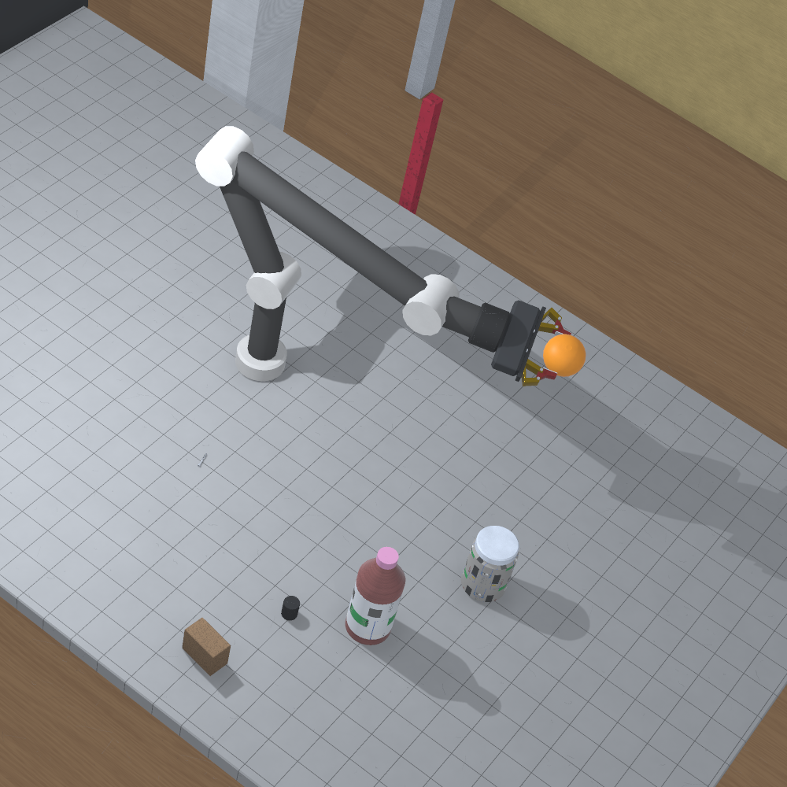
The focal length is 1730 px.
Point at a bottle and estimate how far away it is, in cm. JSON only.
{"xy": [375, 598], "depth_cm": 244.1}
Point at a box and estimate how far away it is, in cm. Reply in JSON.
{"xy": [206, 646], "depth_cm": 242.2}
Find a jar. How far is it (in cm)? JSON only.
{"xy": [490, 563], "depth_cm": 254.5}
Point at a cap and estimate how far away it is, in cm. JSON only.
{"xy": [290, 607], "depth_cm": 251.3}
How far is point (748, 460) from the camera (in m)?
2.900
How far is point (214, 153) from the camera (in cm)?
253.8
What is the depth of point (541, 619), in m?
2.611
